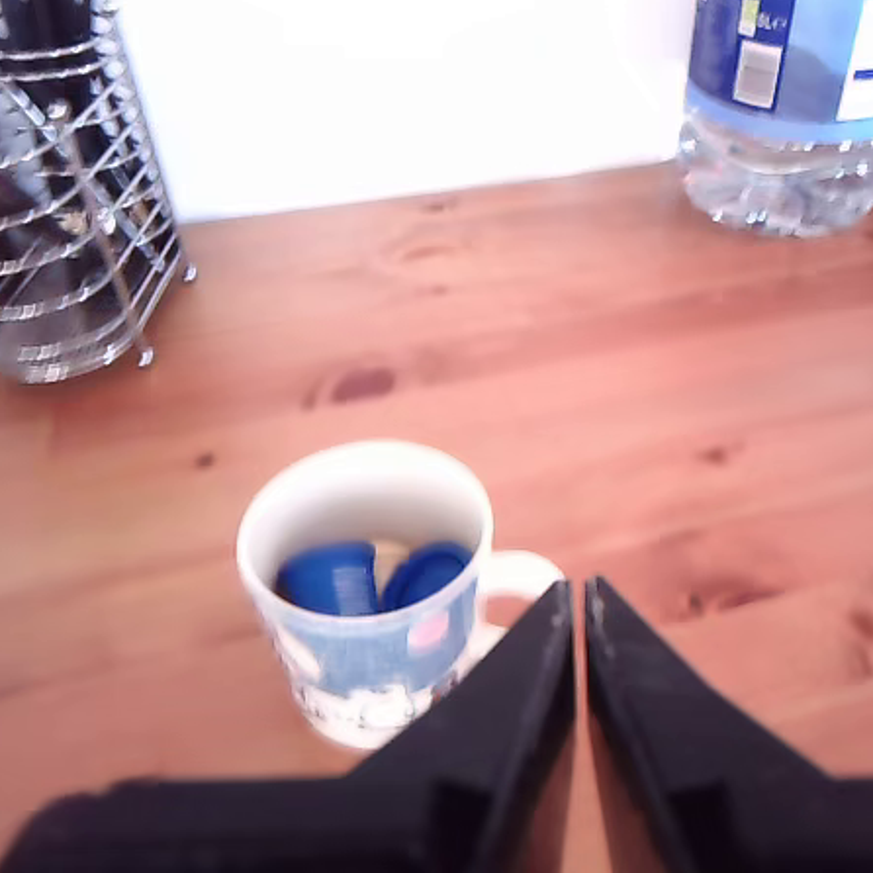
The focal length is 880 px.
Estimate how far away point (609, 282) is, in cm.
57.5
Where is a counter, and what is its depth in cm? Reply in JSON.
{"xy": [748, 462], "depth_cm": 44.2}
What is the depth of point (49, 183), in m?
0.432
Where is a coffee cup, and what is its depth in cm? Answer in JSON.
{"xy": [372, 599], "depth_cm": 30.4}
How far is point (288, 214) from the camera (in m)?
0.638
